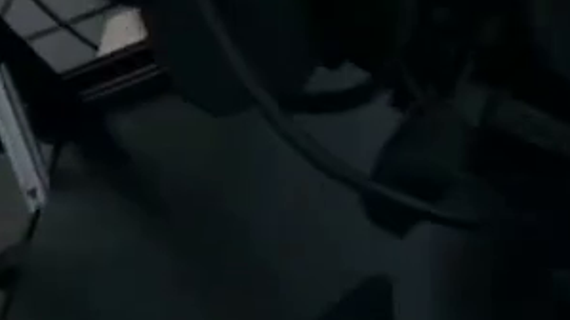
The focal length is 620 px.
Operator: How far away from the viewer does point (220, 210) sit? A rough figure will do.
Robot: That's 50cm.
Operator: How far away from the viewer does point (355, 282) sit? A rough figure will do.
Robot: That's 39cm.
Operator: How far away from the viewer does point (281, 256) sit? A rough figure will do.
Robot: That's 44cm.
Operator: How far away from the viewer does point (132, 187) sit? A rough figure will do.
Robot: That's 57cm.
